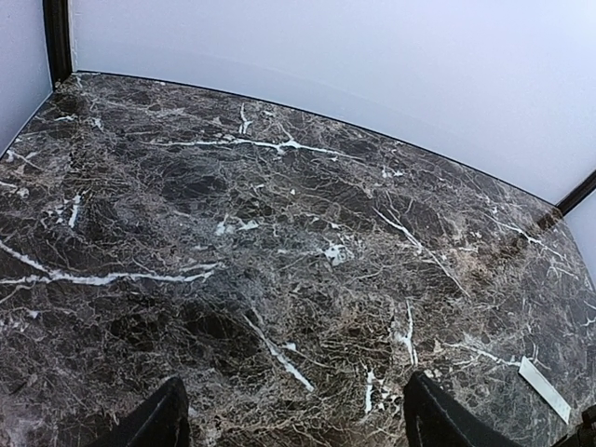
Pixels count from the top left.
Prompt: Shift needed to aim at the white strip located at <528, 372>, excluding any forward motion?
Options: right by 309 mm, down by 214 mm | left by 309 mm, up by 214 mm | right by 309 mm, up by 214 mm | left by 309 mm, down by 214 mm
Response: right by 309 mm, down by 214 mm

Prompt: Give the depth of the white strip located at <528, 372> relative to the camera.
Options: 306 mm | 700 mm | 1059 mm | 463 mm
Response: 306 mm

